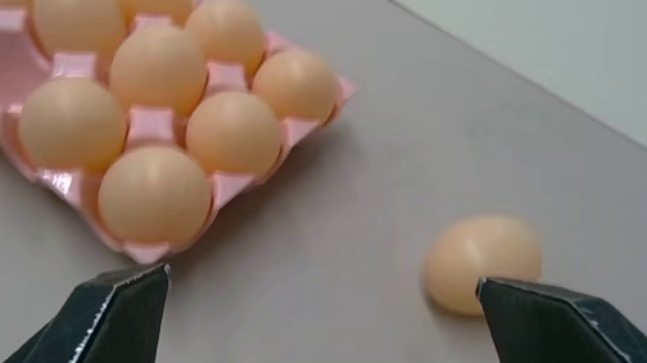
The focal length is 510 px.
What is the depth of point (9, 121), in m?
0.201
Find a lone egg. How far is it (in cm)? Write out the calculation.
Location: (482, 264)
Endpoints: (427, 296), (532, 228)
Size in the image = √((532 − 427)² + (296 − 228)²) = 125 px
Real size ≈ 4.9 cm
Depth = focal length × real size / size in the image = 510 × 4.9 / 125 = 20.0 cm
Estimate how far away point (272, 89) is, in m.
0.226
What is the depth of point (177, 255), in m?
0.215
